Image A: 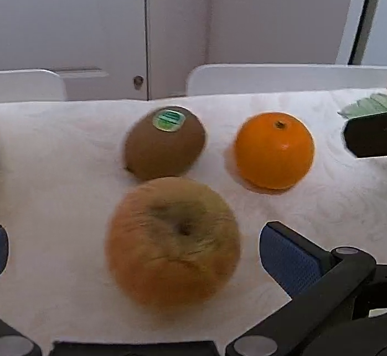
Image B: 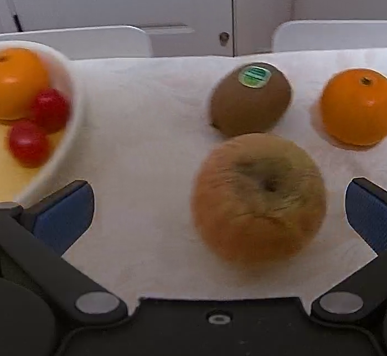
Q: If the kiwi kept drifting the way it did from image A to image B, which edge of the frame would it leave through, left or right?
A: Right
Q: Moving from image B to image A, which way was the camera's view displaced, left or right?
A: Right
